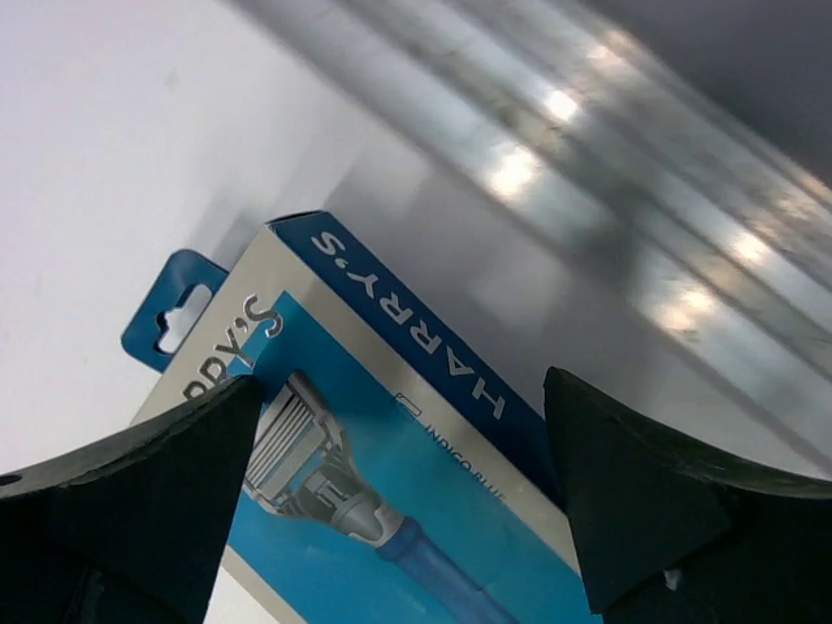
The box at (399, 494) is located 3 centimeters from the end effector's fingertips.
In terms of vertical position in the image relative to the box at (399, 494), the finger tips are further up.
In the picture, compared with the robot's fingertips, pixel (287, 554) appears lower.
